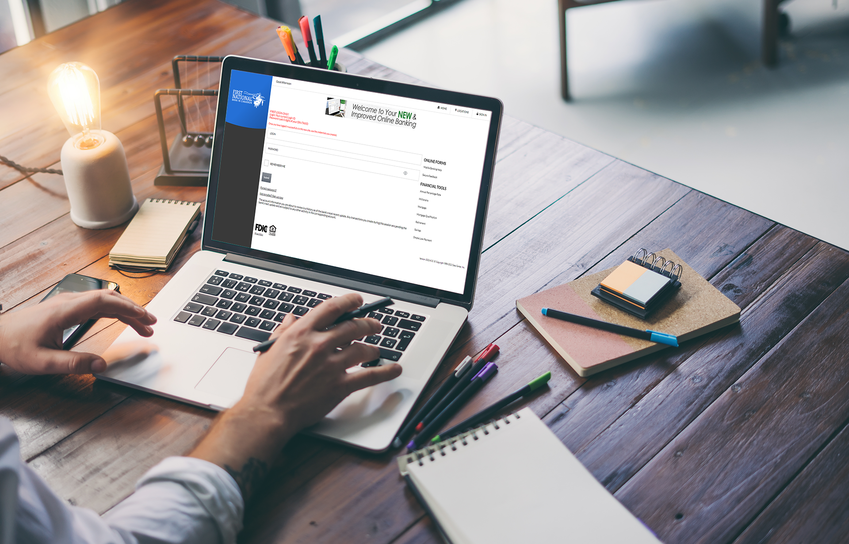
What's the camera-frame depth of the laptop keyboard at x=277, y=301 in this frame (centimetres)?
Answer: 83.1 cm
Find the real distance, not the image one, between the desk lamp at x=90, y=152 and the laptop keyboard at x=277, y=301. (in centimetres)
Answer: 28.2 cm
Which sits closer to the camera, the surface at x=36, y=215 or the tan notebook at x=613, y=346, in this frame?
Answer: the tan notebook at x=613, y=346
